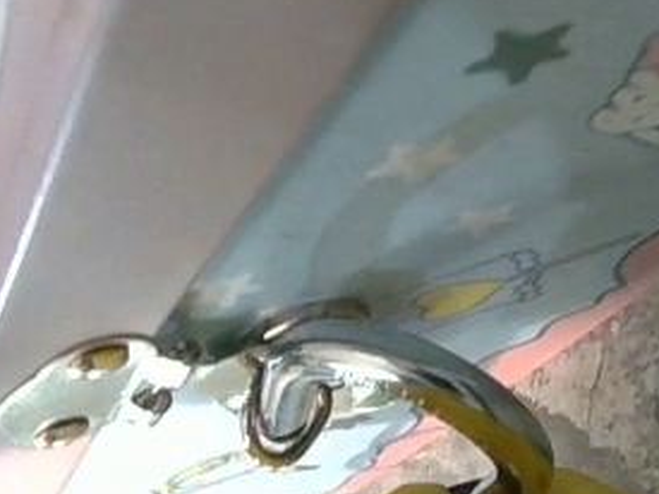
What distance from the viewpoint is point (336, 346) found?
0.280 ft

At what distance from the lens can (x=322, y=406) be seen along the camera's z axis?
0.10 m

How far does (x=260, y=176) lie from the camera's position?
0.06 m

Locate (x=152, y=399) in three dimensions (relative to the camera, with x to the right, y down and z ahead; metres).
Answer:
(-0.017, 0.015, 0.096)

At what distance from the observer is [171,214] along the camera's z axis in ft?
0.21

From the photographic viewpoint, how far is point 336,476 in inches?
6.23

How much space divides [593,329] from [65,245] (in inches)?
2.99

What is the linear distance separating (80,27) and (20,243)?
0.02 m

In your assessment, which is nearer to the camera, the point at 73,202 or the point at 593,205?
the point at 73,202

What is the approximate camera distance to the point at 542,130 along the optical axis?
66mm

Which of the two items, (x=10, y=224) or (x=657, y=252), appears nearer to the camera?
(x=10, y=224)

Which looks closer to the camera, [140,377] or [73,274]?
[73,274]

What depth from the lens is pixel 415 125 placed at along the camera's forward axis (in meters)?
0.06

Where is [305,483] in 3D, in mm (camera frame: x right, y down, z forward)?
(-3, 37, 155)

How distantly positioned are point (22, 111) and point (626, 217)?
2.15 inches

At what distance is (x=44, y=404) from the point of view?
8.7 cm

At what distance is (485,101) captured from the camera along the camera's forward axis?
2.39 inches

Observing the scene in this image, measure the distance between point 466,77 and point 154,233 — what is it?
0.078 feet

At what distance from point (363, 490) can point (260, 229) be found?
11.7cm

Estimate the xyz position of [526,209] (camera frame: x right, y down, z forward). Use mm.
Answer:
(17, -3, 79)

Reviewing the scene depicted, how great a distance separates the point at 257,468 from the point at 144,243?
7.4 cm
